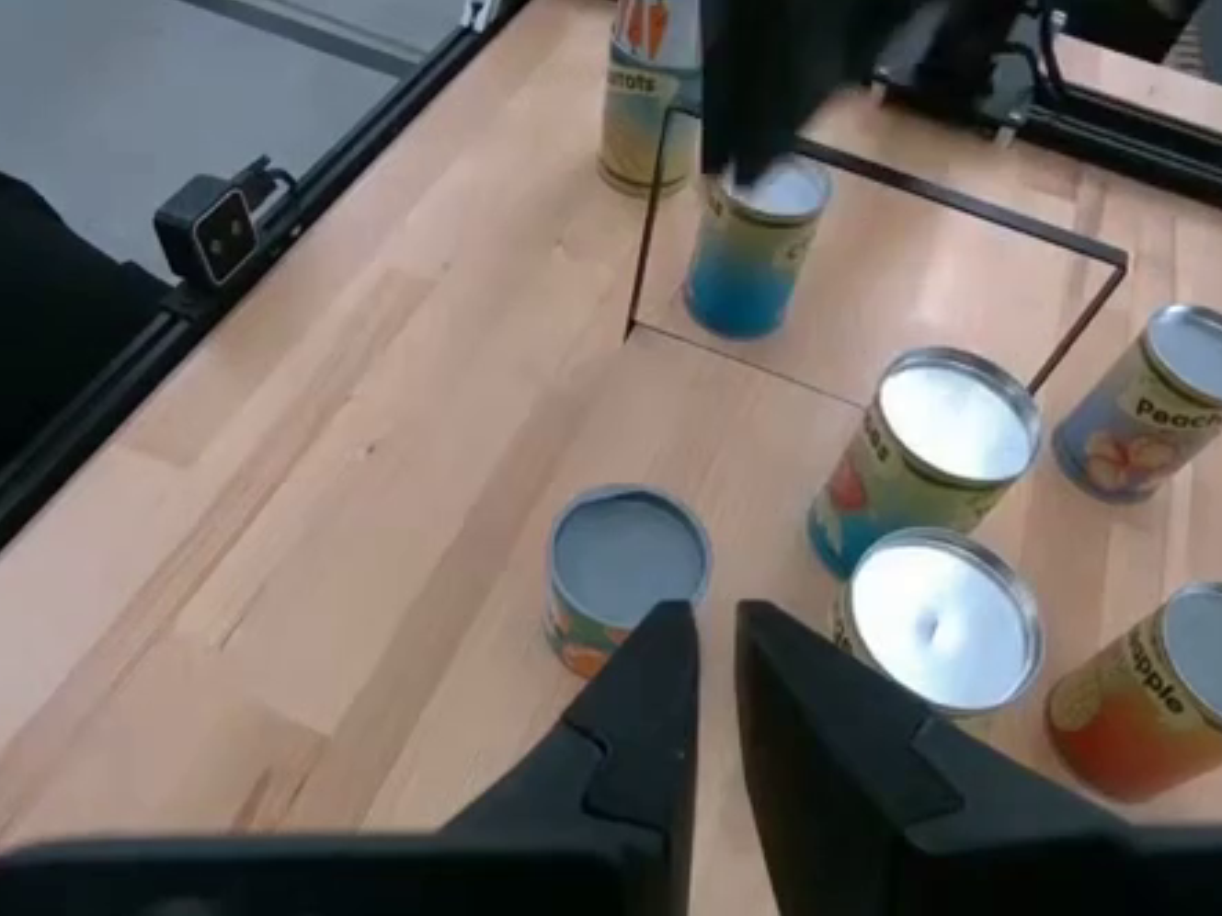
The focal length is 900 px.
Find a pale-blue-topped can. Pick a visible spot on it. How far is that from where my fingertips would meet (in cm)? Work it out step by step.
Where the fingertips would meet: pixel (720, 646), depth: about 10.9 cm
Pale-blue-topped can: pixel (759, 219), depth: about 47.8 cm
Forward = object depth - fingertip depth = 47.8 - 10.9 = 36.9 cm
Right of the fingertips: about 5.7 cm
Down from the fingertips: about -16.5 cm
Straight-line distance = sqrt(forward^2 + right^2 + down^2) = sqrt(36.9^2 + 5.7^2 + (-16.5)^2) = 40.8 cm
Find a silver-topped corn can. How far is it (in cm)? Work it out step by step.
Location: (944, 448)
Edge pixels: (857, 435), (989, 509)
Size in pixels = sqrt((989 - 857)^2 + (509 - 435)^2) = 151 px
Actual size: about 5.9 cm
Depth = focal length * actual size / size in pixels = 900 * 5.9 / 151 = 35.2 cm
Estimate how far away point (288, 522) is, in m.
0.451
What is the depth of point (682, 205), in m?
0.622
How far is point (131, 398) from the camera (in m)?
0.481
